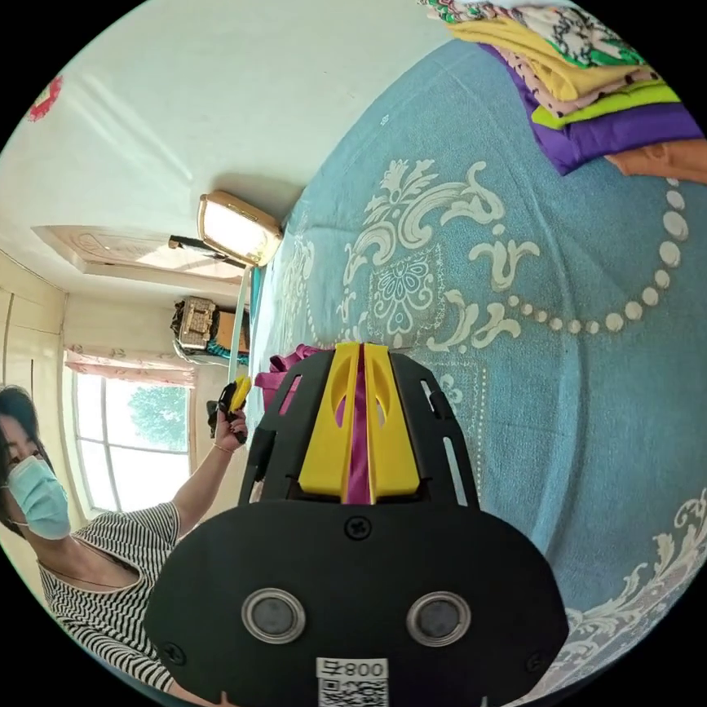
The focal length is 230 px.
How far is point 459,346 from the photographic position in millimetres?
189

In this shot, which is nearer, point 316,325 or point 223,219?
point 316,325

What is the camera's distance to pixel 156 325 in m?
2.474

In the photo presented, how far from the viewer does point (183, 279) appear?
5.939ft

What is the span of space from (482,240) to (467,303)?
0.061 m

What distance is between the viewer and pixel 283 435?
73 mm

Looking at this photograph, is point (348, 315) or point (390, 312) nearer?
point (390, 312)

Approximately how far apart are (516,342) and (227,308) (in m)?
2.916

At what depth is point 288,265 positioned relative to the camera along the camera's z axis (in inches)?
28.39

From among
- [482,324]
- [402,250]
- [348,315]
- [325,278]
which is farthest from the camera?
[325,278]

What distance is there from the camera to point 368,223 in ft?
1.069

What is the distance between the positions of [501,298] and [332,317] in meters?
0.292

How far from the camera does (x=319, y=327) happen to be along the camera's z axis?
450mm

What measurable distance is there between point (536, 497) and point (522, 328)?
0.123 meters

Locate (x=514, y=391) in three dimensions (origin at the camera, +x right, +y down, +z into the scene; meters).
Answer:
(0.118, 0.028, 0.142)

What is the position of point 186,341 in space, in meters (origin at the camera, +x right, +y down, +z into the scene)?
(-1.811, -0.128, 2.100)

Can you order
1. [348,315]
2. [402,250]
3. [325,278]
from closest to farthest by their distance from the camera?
1. [402,250]
2. [348,315]
3. [325,278]

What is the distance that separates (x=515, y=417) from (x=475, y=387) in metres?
0.042

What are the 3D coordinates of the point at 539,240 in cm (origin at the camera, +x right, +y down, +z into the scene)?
(14.2, -8.6, 12.8)

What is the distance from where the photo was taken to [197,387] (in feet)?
9.317

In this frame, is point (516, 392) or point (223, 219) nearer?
point (516, 392)

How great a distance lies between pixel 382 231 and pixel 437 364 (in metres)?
0.206

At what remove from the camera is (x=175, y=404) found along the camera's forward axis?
2.740 meters
